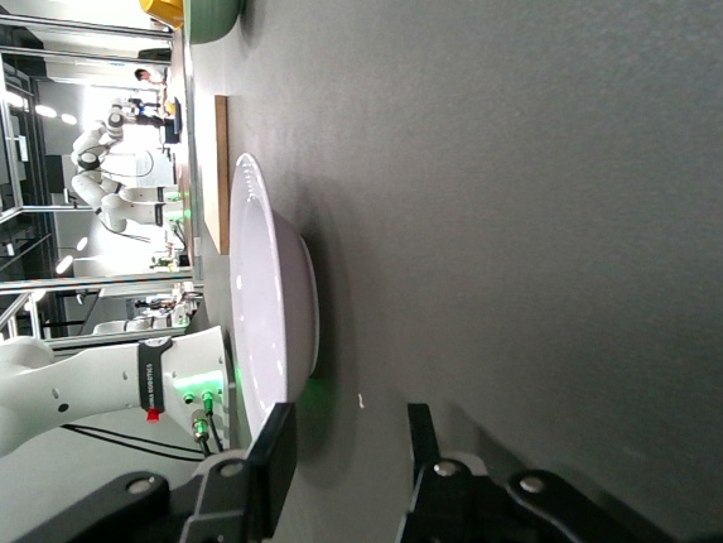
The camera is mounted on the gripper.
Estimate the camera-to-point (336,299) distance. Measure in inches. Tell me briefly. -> In camera coordinates, point (336,299) has a depth of 11.1 in.
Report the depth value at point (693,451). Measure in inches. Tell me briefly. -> Seen from the camera, point (693,451) lies at a depth of 3.6 in.
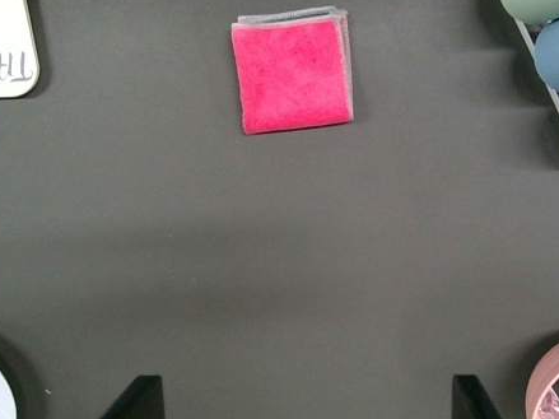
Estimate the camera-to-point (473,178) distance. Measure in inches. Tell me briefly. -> In camera coordinates, point (473,178) has a depth of 21.9 in.
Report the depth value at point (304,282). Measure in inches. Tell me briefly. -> Seen from the camera, point (304,282) lies at a depth of 23.9 in.
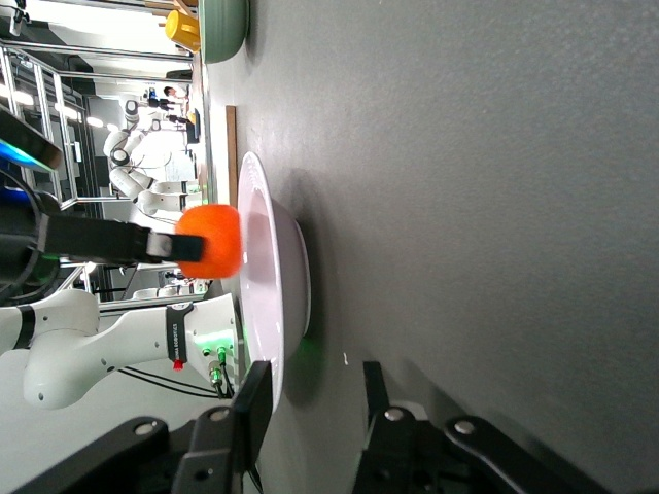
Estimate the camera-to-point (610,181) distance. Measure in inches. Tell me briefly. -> In camera coordinates, point (610,181) has a depth of 3.5 in.
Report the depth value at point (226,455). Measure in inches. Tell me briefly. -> Seen from the camera, point (226,455) lies at a depth of 3.7 in.
